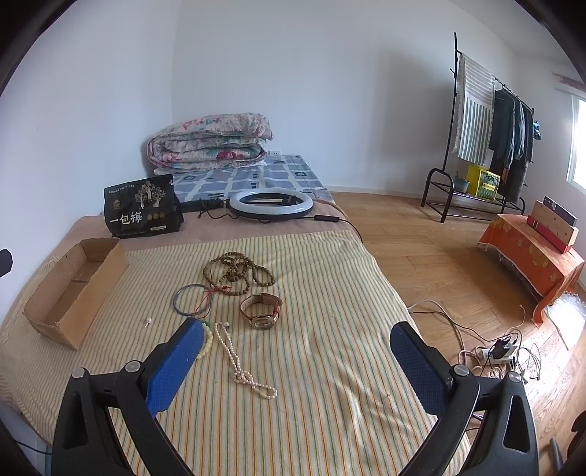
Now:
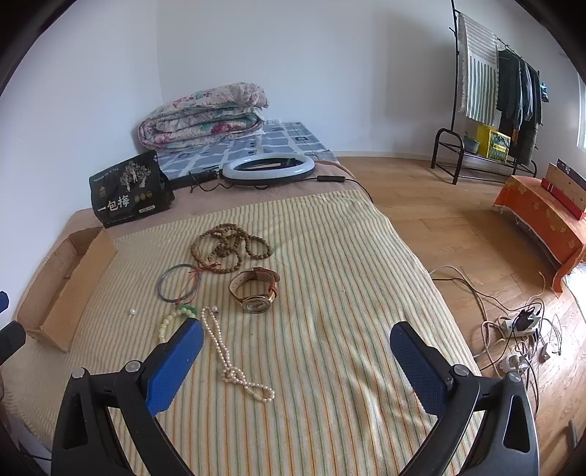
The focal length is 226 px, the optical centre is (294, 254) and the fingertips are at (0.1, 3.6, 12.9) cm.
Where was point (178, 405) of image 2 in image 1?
[193, 401]
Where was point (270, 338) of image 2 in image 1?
[273, 350]
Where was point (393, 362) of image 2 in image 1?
[371, 372]
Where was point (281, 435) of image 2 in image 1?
[281, 425]
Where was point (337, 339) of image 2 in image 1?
[327, 353]
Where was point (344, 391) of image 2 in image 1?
[332, 393]
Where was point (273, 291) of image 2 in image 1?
[277, 313]
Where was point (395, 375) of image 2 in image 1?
[373, 382]
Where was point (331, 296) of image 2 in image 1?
[323, 320]
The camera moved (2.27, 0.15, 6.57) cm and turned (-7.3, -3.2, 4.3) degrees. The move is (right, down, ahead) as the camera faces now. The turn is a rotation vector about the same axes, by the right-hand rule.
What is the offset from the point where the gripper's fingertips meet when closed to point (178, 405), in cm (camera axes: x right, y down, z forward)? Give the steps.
Match in image 1: (193, 401)
Lens distortion: too large to triangulate
Depth ≈ 16.9 cm
Right of the camera ≈ -11.8 cm
Down from the camera ≈ 15.3 cm
Offset = (right, down, depth) - fingertips = (-11.8, 15.3, 16.9) - (0.1, 3.6, 12.9) = (-11.9, 11.7, 4.0) cm
Is that point where the fingertips would close? no
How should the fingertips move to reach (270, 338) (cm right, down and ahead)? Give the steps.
Match in image 1: (273, 350)
Lens distortion: small
Corrected for the turn = (273, 350) rotated by (7.3, 3.2, -4.3) degrees = (292, 318)
Parallax in x = 292 - 270 = 22 px
Pixels from centre = 292 - 294 = -2 px
Depth = (focal length * move right - pixels from centre * move ahead) / parallax = (226 * 2.27 - (-2) * 6.57) / 22 = (513.02 - (-13.14)) / 22 = 526.16 / 22 = 23.9 cm
Right of the camera ≈ -2.7 cm
Down from the camera ≈ 9.4 cm
Offset = (right, down, depth) - fingertips = (-2.7, 9.4, 23.9) - (0.1, 3.6, 12.9) = (-2.8, 5.8, 11.0) cm
Is that point where the fingertips would close? no
